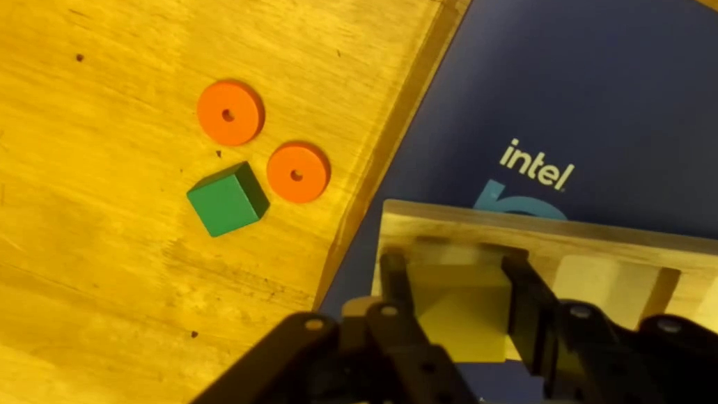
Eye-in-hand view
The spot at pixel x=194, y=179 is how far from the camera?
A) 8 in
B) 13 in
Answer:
B) 13 in
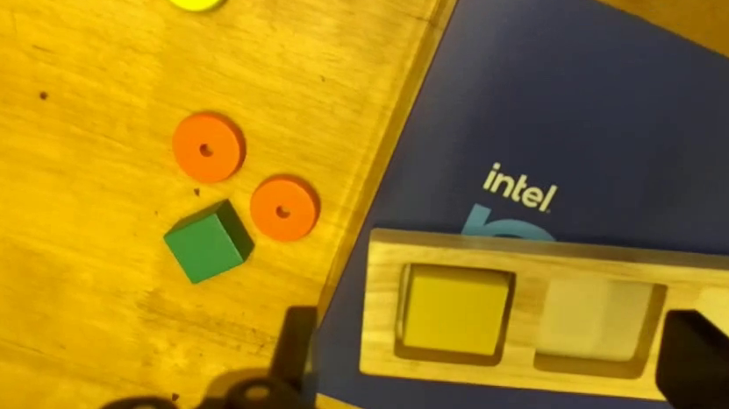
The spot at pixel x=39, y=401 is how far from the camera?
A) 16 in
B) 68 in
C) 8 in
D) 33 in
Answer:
A) 16 in
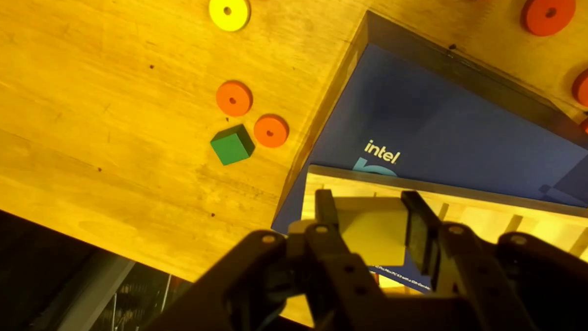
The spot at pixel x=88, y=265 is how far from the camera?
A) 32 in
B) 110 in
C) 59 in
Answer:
A) 32 in
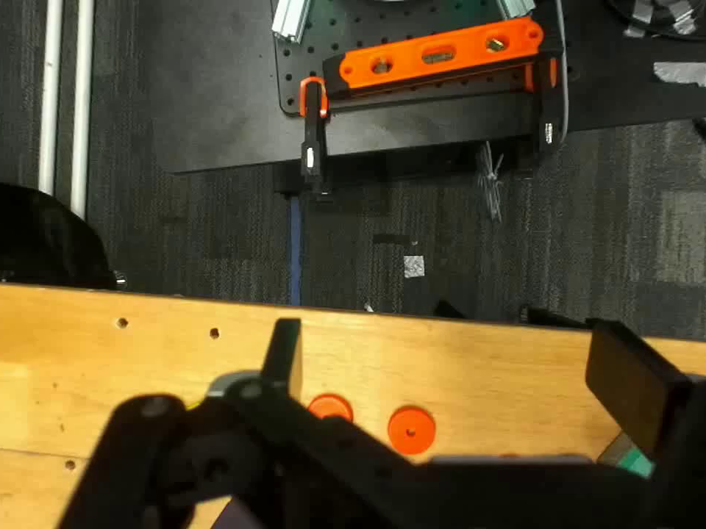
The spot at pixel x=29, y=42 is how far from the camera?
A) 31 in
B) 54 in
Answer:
B) 54 in
